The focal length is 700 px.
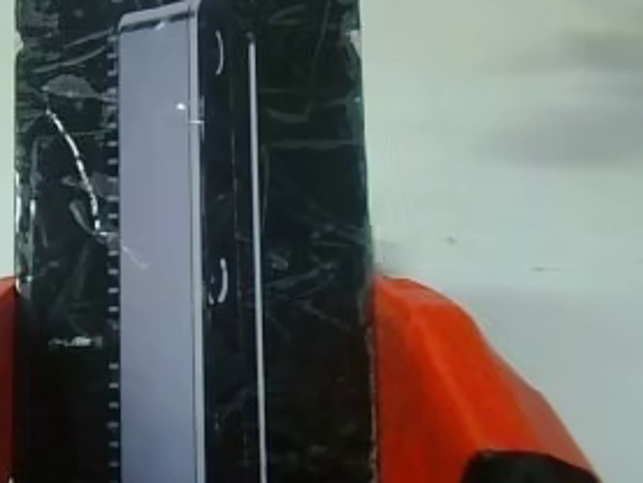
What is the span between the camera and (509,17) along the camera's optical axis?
0.415 metres

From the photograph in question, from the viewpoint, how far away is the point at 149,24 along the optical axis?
126 mm

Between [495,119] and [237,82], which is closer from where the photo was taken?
[237,82]

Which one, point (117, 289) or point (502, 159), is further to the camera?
point (502, 159)

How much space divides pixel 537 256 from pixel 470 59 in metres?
0.142

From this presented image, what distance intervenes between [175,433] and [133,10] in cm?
7.4

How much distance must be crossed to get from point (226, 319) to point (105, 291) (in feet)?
0.069

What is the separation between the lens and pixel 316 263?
11.8cm

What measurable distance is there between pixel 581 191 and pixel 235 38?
0.700 feet

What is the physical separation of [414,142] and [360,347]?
0.748ft

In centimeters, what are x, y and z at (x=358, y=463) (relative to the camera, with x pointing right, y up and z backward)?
(0.6, -3.5, -11.0)

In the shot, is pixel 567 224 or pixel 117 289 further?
pixel 567 224

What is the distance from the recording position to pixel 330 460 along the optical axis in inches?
4.32

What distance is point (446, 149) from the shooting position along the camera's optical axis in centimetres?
33.0

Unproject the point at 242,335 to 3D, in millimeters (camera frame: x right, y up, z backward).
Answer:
(-13, -15, -113)

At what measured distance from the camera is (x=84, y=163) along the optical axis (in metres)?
0.120

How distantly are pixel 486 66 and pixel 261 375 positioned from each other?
299 mm

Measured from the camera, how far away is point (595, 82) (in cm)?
36.6

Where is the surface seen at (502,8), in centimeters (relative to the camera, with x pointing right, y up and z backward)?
(9.3, 12.1, -42.3)

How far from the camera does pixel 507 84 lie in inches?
14.43

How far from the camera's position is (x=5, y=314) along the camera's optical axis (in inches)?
4.25

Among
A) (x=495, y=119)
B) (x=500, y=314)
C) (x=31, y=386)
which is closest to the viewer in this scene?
(x=31, y=386)

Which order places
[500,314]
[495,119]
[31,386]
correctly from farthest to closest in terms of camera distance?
[495,119] → [500,314] → [31,386]
